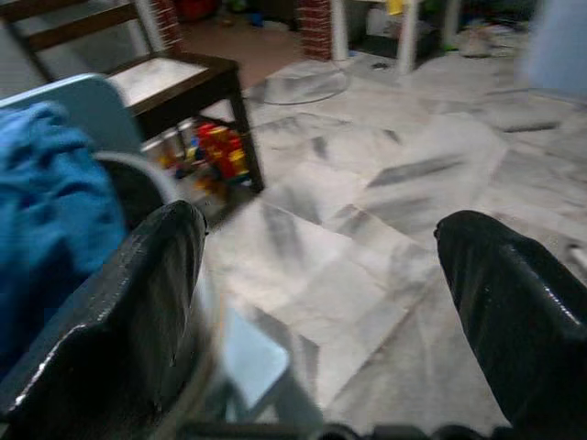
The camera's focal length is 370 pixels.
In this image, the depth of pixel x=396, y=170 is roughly 123.7 cm.
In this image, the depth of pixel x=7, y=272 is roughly 21.8 cm.
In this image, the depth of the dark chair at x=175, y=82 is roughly 95.9 cm.
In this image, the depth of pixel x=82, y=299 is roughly 6.1 cm.
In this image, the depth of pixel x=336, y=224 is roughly 109.8 cm.
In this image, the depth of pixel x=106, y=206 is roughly 30.7 cm.
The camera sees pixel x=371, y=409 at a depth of 74.5 cm.
